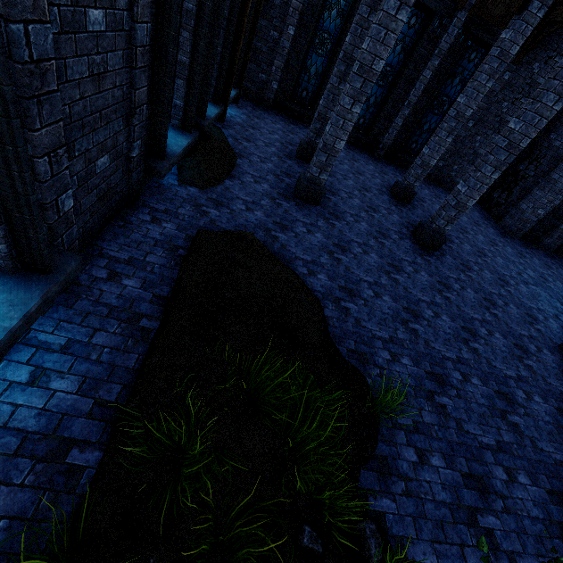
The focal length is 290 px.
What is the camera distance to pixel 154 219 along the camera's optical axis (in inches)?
199

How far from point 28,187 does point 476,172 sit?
29.0 ft

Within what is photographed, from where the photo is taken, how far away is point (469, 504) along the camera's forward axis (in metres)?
3.50

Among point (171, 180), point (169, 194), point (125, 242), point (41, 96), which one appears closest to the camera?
point (41, 96)

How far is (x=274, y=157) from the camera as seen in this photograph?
9.26 m

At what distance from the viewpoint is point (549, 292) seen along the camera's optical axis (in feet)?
32.8

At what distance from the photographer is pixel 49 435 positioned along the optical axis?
2530 mm

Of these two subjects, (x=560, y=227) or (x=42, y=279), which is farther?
(x=560, y=227)

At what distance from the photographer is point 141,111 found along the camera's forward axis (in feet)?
14.0

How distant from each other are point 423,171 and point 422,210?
1.58 m

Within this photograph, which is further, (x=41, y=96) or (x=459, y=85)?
(x=459, y=85)

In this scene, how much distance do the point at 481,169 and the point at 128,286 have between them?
27.4 ft

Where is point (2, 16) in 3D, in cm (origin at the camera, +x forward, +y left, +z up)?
(193, 188, 178)

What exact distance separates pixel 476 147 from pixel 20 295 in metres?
17.8

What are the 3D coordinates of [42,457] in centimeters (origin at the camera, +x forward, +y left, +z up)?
(242, 202, -148)

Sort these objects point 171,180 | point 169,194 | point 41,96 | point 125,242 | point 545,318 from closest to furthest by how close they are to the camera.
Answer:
point 41,96 → point 125,242 → point 169,194 → point 171,180 → point 545,318

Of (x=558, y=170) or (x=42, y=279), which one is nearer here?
(x=42, y=279)

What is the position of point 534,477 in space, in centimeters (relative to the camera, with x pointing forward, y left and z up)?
(413, -367, -285)

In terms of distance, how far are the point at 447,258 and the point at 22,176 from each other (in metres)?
9.59

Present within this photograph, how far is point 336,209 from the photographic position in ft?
27.0

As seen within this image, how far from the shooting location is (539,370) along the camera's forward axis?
6183 millimetres

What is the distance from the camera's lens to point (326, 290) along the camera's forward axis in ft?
17.7

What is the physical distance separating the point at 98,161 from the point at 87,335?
2197mm
